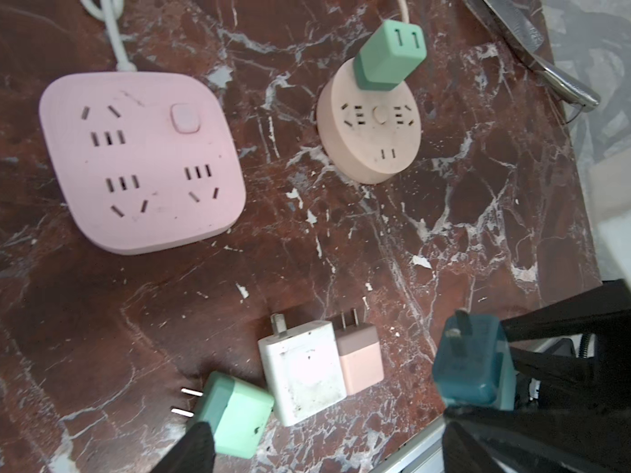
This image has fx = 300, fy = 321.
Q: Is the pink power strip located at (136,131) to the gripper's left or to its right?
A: Left
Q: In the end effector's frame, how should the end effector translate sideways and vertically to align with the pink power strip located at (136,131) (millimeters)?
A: Left 114 millimeters, up 75 millimeters
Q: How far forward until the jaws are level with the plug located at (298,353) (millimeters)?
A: Approximately 108 millimeters
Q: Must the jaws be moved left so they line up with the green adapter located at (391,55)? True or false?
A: False
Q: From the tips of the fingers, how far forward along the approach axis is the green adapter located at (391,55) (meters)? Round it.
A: Approximately 0.21 meters
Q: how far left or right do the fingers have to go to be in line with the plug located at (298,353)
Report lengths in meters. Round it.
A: Left 0.02 meters
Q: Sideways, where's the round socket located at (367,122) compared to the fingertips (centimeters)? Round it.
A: Right 4 centimeters
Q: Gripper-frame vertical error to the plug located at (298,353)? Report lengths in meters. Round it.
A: Down 0.06 meters
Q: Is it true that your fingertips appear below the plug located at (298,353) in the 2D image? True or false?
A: True
